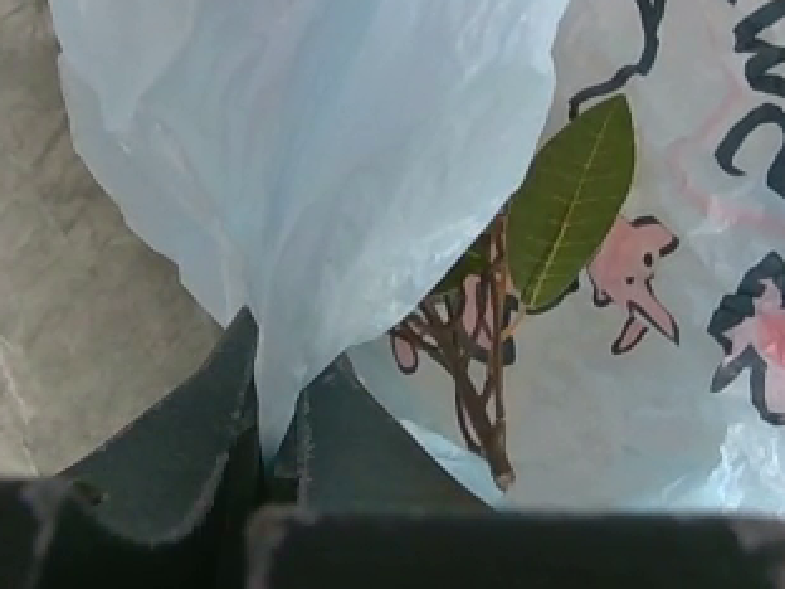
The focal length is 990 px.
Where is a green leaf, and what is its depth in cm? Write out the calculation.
Pixel: (567, 202)
Endpoints: (516, 290), (626, 100)
Apparent size = √((626 - 516)² + (290 - 100)²) = 220 px
Actual size ≈ 5.6 cm
Distance from the camera = focal length × actual size / apparent size = 990 × 5.6 / 220 = 25.2 cm
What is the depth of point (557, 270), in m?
0.255
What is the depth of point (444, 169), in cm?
12.8
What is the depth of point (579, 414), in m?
0.250
